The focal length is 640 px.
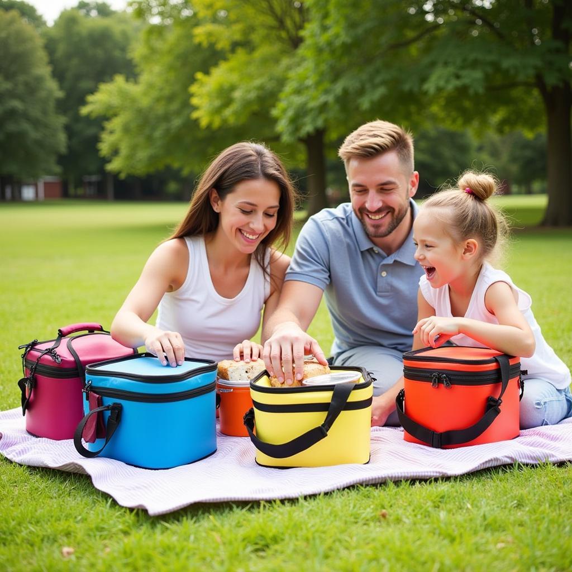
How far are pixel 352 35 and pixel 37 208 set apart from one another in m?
35.9

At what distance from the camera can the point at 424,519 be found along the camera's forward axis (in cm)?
252

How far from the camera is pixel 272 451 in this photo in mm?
3025

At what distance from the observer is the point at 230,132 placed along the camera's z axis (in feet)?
79.8

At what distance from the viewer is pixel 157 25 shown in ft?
80.4

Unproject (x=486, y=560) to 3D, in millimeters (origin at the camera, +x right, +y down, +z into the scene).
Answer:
(684, 935, 2189)

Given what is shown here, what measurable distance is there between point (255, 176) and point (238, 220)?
28 cm

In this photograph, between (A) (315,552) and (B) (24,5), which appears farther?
(B) (24,5)

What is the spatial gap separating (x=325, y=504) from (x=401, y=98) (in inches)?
644

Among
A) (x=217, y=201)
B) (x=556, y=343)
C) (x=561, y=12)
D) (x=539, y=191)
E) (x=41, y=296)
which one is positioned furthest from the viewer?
(x=539, y=191)

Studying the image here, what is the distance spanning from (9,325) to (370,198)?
5.00 meters

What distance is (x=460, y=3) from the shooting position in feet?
53.6

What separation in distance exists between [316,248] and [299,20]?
19.6 metres

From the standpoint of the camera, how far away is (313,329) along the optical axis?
23.5 ft

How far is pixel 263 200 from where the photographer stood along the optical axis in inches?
151

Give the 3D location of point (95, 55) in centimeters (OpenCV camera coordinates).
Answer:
(-1793, -2171, 6041)

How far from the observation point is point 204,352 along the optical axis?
4148 mm

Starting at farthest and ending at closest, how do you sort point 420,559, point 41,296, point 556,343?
point 41,296 → point 556,343 → point 420,559

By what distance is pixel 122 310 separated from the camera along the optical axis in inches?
143

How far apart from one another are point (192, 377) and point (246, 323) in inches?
41.7

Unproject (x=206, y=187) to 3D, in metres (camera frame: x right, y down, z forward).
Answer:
(-0.49, -0.60, 3.95)

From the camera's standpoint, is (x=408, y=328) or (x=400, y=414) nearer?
(x=400, y=414)

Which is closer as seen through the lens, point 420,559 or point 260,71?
point 420,559
